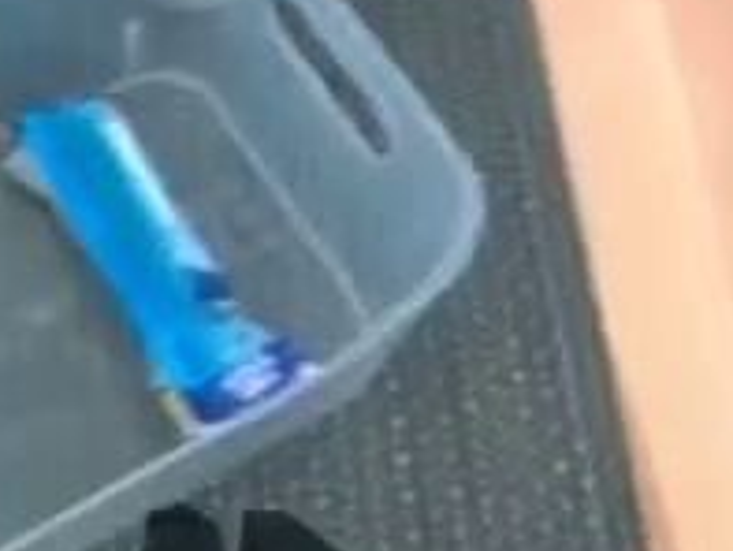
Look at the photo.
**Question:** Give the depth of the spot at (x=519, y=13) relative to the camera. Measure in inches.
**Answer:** 16.0

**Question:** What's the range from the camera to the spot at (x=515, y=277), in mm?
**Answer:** 366

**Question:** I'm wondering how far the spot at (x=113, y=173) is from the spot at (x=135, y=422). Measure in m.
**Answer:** 0.069

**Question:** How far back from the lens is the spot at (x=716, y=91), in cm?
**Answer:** 40.2

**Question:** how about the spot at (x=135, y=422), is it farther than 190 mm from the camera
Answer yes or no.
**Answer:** Yes.

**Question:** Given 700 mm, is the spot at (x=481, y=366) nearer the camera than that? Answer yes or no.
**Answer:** Yes.

